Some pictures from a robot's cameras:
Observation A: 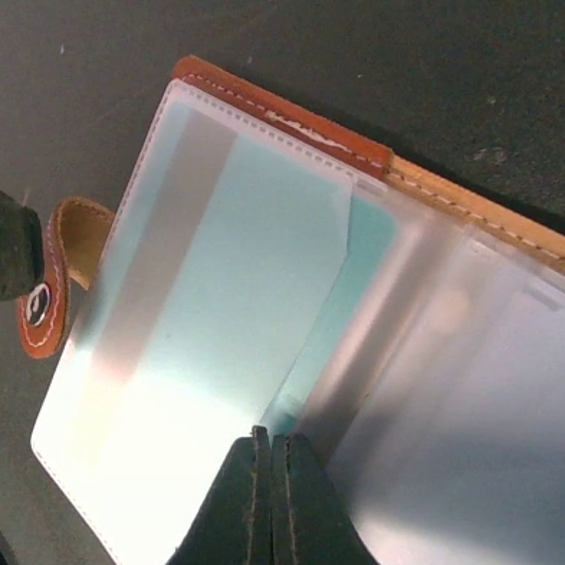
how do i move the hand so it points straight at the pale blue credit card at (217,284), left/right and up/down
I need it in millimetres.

left: 10; up: 25

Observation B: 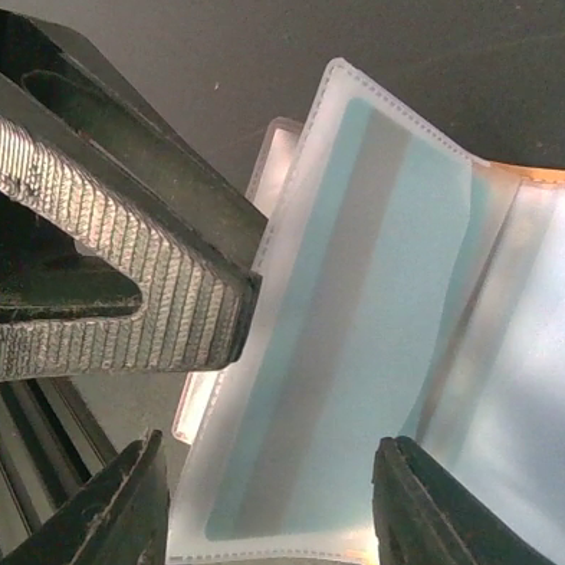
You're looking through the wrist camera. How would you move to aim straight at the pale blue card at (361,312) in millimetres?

right: 18; up: 15

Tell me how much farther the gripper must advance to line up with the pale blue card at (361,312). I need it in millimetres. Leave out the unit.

28

